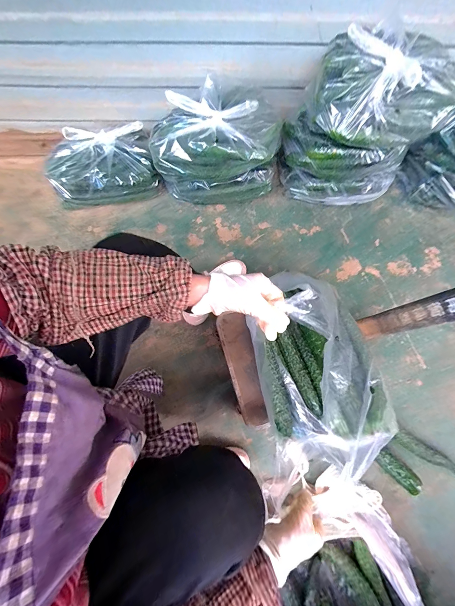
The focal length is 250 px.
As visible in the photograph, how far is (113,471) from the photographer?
10.44 inches

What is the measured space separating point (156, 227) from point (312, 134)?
1.930 ft

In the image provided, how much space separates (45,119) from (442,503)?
1861mm

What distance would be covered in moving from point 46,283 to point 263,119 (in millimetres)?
765

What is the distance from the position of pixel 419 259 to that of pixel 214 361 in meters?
0.79

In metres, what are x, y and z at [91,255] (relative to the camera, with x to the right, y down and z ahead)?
(-0.161, -0.056, 0.299)

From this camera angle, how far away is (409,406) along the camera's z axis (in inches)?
29.41

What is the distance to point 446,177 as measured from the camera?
2.717 feet

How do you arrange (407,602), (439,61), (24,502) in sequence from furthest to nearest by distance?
(439,61) → (407,602) → (24,502)

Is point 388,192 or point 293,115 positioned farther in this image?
point 388,192

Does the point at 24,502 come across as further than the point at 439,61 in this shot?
No

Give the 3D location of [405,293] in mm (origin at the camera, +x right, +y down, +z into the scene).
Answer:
(580, -31, 827)

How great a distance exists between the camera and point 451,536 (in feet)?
2.15

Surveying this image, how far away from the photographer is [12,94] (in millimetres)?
990

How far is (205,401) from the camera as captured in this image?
0.73 m

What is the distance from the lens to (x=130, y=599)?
245 mm

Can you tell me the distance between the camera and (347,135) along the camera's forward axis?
0.64 m

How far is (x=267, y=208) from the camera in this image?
0.93 metres

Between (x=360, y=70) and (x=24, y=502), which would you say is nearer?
(x=24, y=502)

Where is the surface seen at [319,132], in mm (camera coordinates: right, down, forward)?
(265, -488, 727)

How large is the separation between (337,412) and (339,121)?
27.36 inches

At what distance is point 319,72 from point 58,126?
3.408 ft

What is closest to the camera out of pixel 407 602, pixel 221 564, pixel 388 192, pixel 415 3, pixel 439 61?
pixel 221 564
